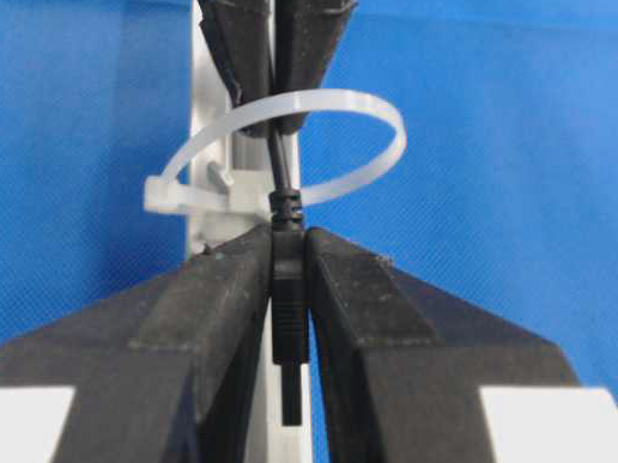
> Depth comparison between the spot at pixel x=210, y=28 and the spot at pixel x=31, y=354: which is farther?
1. the spot at pixel x=210, y=28
2. the spot at pixel x=31, y=354
1.
> At what distance from the camera does the spot at pixel x=114, y=261 appear?
1. 14.4 centimetres
2. 29.1 centimetres
3. 20.5 centimetres
3.
> So how far away from us is the spot at pixel x=323, y=176 in this picture?
1. 39.3 centimetres
2. 22.8 centimetres
2.
> Say how far the spot at pixel x=500, y=134 is from the spot at pixel x=454, y=431.
1. 19.4 centimetres
2. 10.7 centimetres
3. 5.9 centimetres
1.
